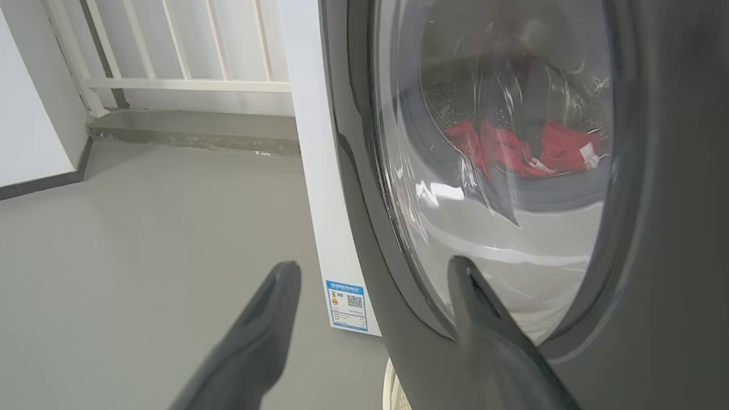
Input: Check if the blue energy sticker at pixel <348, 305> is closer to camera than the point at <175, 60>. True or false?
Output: true
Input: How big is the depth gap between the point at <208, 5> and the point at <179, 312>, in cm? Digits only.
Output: 43.8
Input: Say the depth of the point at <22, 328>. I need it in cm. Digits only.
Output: 69.4
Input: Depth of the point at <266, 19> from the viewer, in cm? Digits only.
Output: 113.0
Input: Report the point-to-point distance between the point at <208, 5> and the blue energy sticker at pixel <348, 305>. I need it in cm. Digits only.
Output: 103.9
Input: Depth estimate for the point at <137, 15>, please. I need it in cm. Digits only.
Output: 126.1
